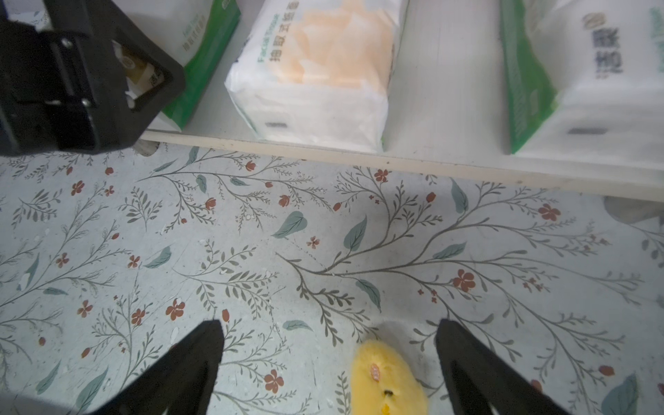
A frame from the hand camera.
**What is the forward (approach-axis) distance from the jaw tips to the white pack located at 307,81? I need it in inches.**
That'd be 2.5 inches.

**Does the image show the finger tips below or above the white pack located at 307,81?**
In the image, the finger tips are below the white pack located at 307,81.

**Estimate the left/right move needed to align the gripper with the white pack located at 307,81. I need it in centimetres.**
I'd say 1.1 centimetres to the left.

